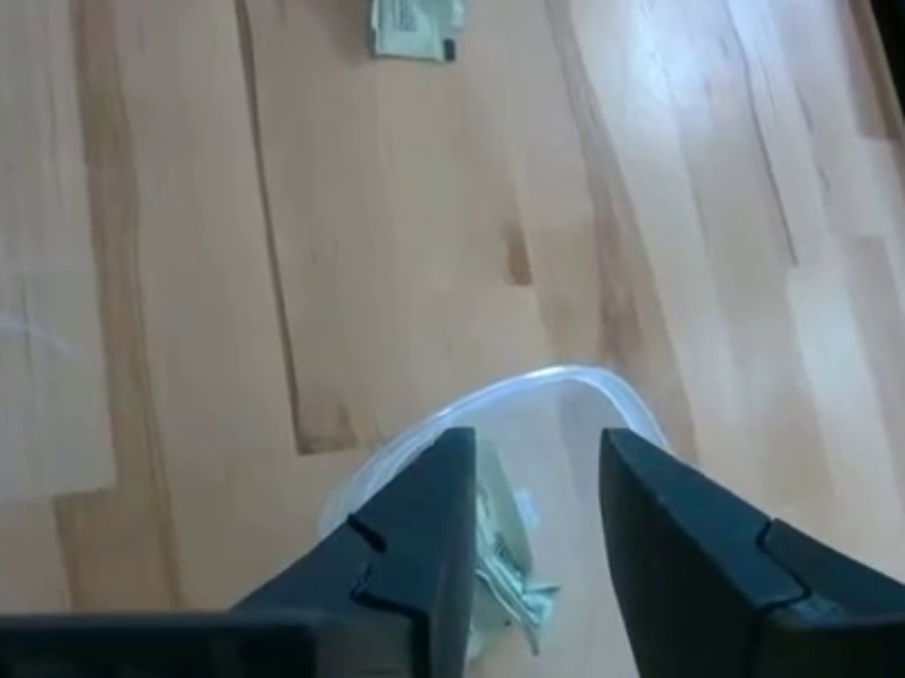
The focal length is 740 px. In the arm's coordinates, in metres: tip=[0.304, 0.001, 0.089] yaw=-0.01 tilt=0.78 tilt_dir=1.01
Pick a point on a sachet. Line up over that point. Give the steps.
Sachet: pixel (507, 561)
Spot straight below the gripper: (347, 507)
Gap right in the image ≈ 0.051 m
Gap up in the image ≈ -0.014 m
Image right, in the arm's axes = (cos(yaw), sin(yaw)) = (cos(-0.01), sin(-0.01)) = (1.000, -0.010)
Image up, in the arm's axes = (-sin(yaw), cos(yaw)) = (0.010, 1.000)
Move = gap right · image right + gap up · image up = 0.051 · (1.000, -0.010) + (-0.014) · (0.010, 1.000) = (0.051, -0.015) m
Goal = tip + move = (0.304, 0.001) + (0.051, -0.015) = (0.355, -0.014) m
Distance to move = √(0.051² + (-0.015)²) = 0.053 m
Already lined up (within 0.02 m)? 0.053 ≥ 0.02, so no
